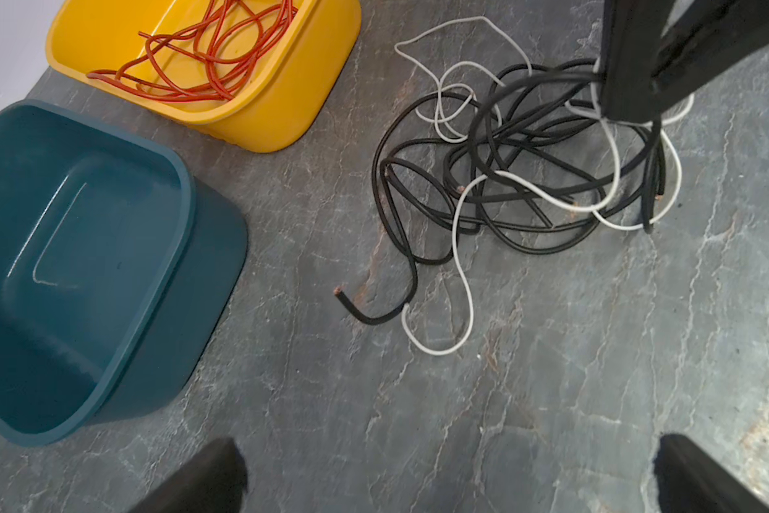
In an unaltered print of this photo, which half, left or right, should you tell a friend to check for the part of the deep teal plastic tub at <68, 266>?
A. right
B. left
Answer:
B
Suppose I mirror this picture across its vertical axis. Would the deep teal plastic tub at <68, 266> then appear on the right or left?
A. right
B. left
Answer:
A
